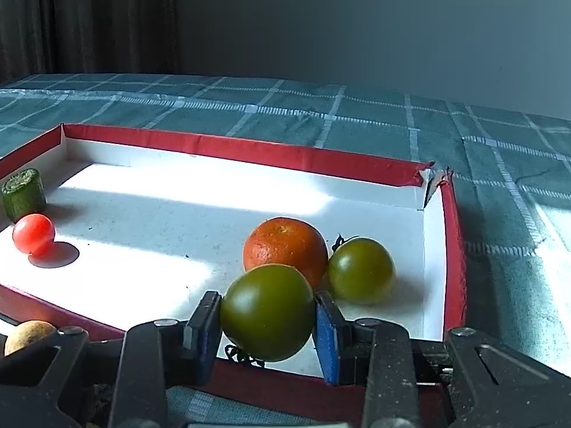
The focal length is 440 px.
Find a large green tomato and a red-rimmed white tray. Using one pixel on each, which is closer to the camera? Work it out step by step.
Large green tomato: at (269, 308), depth ≈ 12.8 cm
Red-rimmed white tray: at (153, 213), depth ≈ 29.5 cm
Compare the depths: 12.8 < 29.5
Answer: large green tomato
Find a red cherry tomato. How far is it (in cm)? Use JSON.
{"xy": [33, 234], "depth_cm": 23.8}
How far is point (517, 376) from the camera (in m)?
0.07
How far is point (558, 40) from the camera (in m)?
0.81
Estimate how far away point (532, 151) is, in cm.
42.4
